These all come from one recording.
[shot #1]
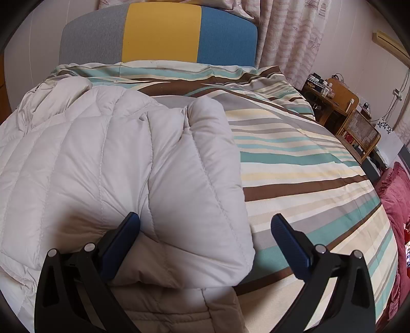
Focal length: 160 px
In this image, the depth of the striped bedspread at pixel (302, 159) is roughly 216 mm.
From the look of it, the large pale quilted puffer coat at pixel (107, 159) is 110 mm from the camera.
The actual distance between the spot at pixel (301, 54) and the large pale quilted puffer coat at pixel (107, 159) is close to 1408 mm.
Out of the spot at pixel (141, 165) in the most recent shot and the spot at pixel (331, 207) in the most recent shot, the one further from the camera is the spot at pixel (331, 207) in the most recent shot.
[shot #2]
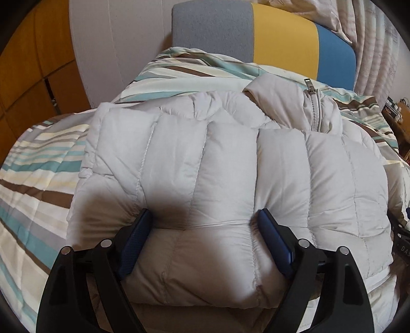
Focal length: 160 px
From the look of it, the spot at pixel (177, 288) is 65 mm from the camera.
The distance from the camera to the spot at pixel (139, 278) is 66 mm.
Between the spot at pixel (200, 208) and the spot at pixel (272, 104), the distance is 152 mm.
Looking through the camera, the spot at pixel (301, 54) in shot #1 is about 787 mm away.
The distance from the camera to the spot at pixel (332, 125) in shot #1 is 1190 mm.
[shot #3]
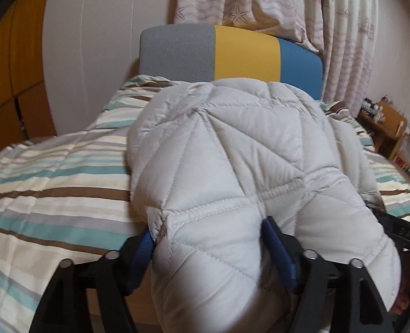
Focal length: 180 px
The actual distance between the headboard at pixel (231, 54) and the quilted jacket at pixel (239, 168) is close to 871 mm.
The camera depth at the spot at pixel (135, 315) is 105 mm.
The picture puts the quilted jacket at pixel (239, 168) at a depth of 121 mm.
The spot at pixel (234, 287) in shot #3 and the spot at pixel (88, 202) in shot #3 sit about 215 mm from each other.
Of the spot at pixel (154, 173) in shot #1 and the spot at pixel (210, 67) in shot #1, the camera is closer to the spot at pixel (154, 173) in shot #1.
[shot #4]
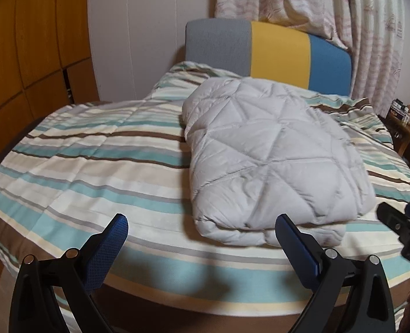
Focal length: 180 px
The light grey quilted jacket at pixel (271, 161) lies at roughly 187 mm from the camera.
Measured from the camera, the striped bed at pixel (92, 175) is 287 mm away.
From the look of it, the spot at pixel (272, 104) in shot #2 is 169 mm from the camera.
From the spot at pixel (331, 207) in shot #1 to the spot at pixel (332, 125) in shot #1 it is 1639 mm.
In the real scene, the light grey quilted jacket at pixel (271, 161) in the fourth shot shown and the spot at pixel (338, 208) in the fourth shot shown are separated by 103 mm, point to point.
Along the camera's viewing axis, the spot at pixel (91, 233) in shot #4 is 200 mm out.
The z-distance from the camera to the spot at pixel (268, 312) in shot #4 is 138 mm.
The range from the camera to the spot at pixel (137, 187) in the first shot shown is 106 mm.
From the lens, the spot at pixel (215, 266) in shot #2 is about 73 mm away.
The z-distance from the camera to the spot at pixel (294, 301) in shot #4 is 144 mm.
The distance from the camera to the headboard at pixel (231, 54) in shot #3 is 765 mm.
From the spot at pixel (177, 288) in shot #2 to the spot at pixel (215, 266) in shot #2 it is 24 mm.
